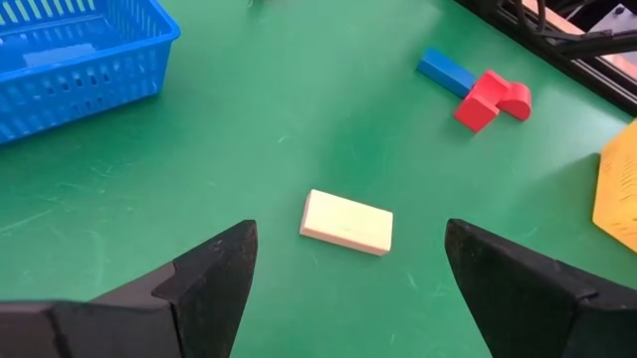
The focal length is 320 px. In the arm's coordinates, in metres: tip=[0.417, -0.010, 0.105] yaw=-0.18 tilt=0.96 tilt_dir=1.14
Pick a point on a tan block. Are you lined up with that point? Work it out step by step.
Tan block: pixel (343, 222)
Going straight down, the gripper lands at: (282, 301)
Error right in the picture ≈ 0.035 m
Error up in the picture ≈ 0.050 m
Picture right, in the arm's axes = (cos(yaw), sin(yaw)) = (cos(-0.18), sin(-0.18)) = (0.984, -0.179)
Picture up, in the arm's axes = (-sin(yaw), cos(yaw)) = (0.179, 0.984)
Move = error right · picture right + error up · picture up = 0.035 · (0.984, -0.179) + 0.050 · (0.179, 0.984) = (0.043, 0.043) m
Goal = tip + move = (0.417, -0.010) + (0.043, 0.043) = (0.460, 0.033) m
Length of the move = √(0.043² + 0.043²) = 0.061 m
Lined up (within 0.02 m)? 0.061 ≥ 0.02, so no
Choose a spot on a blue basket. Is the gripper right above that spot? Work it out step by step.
Blue basket: pixel (56, 46)
Going straight down, the gripper lands at: (282, 301)
Error right in the picture ≈ -0.175 m
Error up in the picture ≈ 0.159 m
Picture right, in the arm's axes = (cos(yaw), sin(yaw)) = (cos(-0.18), sin(-0.18)) = (0.984, -0.179)
Picture up, in the arm's axes = (-sin(yaw), cos(yaw)) = (0.179, 0.984)
Move = error right · picture right + error up · picture up = -0.175 · (0.984, -0.179) + 0.159 · (0.179, 0.984) = (-0.144, 0.188) m
Goal = tip + move = (0.417, -0.010) + (-0.144, 0.188) = (0.273, 0.178) m
Length of the move = √((-0.144)² + 0.188²) = 0.237 m
Lined up (within 0.02 m)? 0.237 ≥ 0.02, so no
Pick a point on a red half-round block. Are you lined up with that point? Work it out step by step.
Red half-round block: pixel (514, 103)
Going straight down, the gripper lands at: (282, 301)
Error right in the picture ≈ 0.230 m
Error up in the picture ≈ 0.212 m
Picture right, in the arm's axes = (cos(yaw), sin(yaw)) = (cos(-0.18), sin(-0.18)) = (0.984, -0.179)
Picture up, in the arm's axes = (-sin(yaw), cos(yaw)) = (0.179, 0.984)
Move = error right · picture right + error up · picture up = 0.230 · (0.984, -0.179) + 0.212 · (0.179, 0.984) = (0.264, 0.167) m
Goal = tip + move = (0.417, -0.010) + (0.264, 0.167) = (0.681, 0.157) m
Length of the move = √(0.264² + 0.167²) = 0.312 m
Lined up (within 0.02 m)? 0.312 ≥ 0.02, so no
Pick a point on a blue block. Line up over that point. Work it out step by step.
Blue block: pixel (436, 66)
Going straight down, the gripper lands at: (282, 301)
Error right in the picture ≈ 0.140 m
Error up in the picture ≈ 0.238 m
Picture right, in the arm's axes = (cos(yaw), sin(yaw)) = (cos(-0.18), sin(-0.18)) = (0.984, -0.179)
Picture up, in the arm's axes = (-sin(yaw), cos(yaw)) = (0.179, 0.984)
Move = error right · picture right + error up · picture up = 0.140 · (0.984, -0.179) + 0.238 · (0.179, 0.984) = (0.180, 0.209) m
Goal = tip + move = (0.417, -0.010) + (0.180, 0.209) = (0.597, 0.199) m
Length of the move = √(0.180² + 0.209²) = 0.276 m
Already lined up (within 0.02 m)? 0.276 ≥ 0.02, so no
